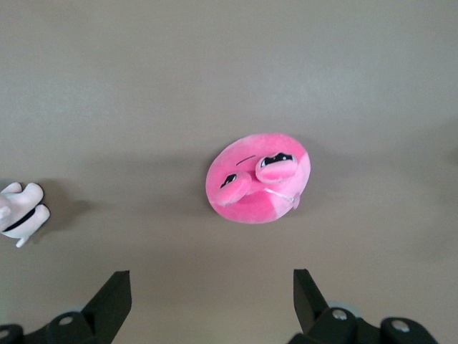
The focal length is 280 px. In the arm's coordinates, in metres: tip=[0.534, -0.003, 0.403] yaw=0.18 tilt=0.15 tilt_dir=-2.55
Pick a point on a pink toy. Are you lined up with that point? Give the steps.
Pink toy: at (258, 177)
Going straight down, the gripper lands at: (244, 186)
Error right in the picture ≈ 0.020 m
Error up in the picture ≈ 0.015 m
Picture right, in the arm's axes = (cos(yaw), sin(yaw)) = (cos(0.18), sin(0.18)) = (0.984, 0.179)
Picture up, in the arm's axes = (-sin(yaw), cos(yaw)) = (-0.179, 0.984)
Move = error right · picture right + error up · picture up = 0.020 · (0.984, 0.179) + 0.015 · (-0.179, 0.984) = (0.017, 0.018) m
Target = tip + move = (0.534, -0.003) + (0.017, 0.018) = (0.551, 0.015) m
Distance to move = √(0.017² + 0.018²) = 0.025 m
Lined up (within 0.02 m)? 0.025 ≥ 0.02, so no
